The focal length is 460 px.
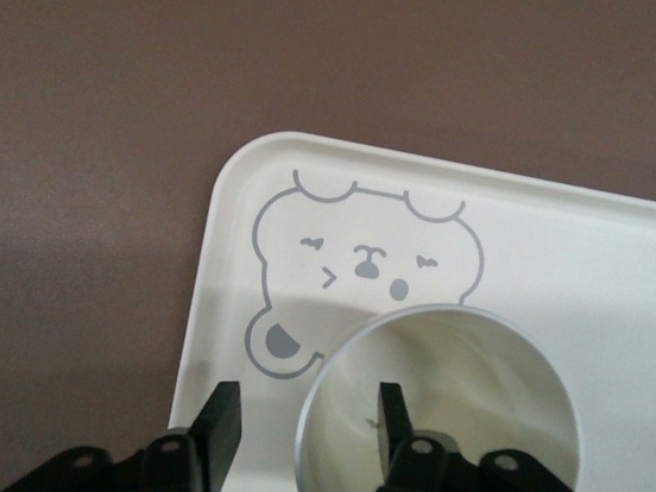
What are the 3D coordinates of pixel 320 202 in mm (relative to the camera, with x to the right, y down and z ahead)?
(-3, -19, 203)

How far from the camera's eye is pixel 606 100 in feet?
0.713

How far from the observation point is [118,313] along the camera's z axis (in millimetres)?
197

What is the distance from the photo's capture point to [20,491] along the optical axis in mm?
98

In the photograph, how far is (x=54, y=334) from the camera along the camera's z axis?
19.5 cm

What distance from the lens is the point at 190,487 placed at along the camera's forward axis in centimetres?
9.4

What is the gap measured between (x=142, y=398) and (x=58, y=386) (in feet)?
0.114

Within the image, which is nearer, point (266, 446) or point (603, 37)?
point (266, 446)

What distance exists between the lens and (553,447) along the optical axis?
0.141 meters

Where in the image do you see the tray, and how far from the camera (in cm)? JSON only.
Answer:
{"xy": [618, 256], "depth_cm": 21.1}

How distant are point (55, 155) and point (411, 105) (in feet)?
0.522

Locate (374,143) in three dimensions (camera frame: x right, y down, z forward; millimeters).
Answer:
(21, -47, 209)

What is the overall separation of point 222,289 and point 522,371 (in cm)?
12.1

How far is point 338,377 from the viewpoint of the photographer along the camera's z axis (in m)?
0.194

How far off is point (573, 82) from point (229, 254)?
18.0 cm

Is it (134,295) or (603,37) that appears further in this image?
(603,37)

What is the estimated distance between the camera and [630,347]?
20.8cm
